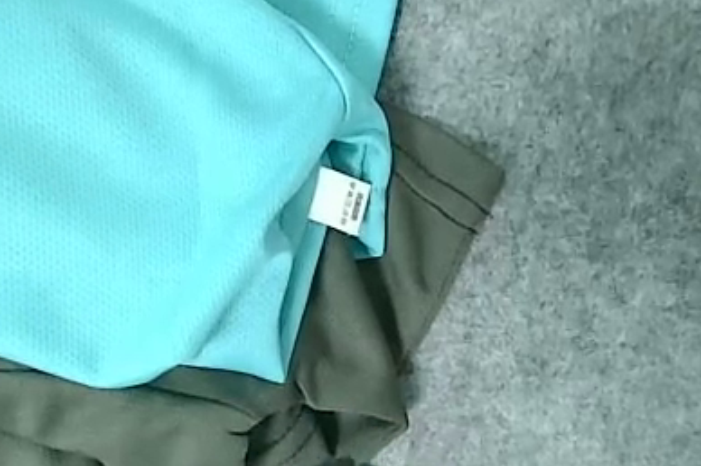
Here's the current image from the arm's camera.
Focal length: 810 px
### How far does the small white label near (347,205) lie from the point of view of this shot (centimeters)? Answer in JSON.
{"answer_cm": 19.4}

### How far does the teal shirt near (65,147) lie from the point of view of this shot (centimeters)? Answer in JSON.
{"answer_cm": 16.9}

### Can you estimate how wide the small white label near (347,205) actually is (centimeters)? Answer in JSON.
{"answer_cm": 1.3}

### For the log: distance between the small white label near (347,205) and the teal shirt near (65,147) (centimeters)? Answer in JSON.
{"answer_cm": 6.2}

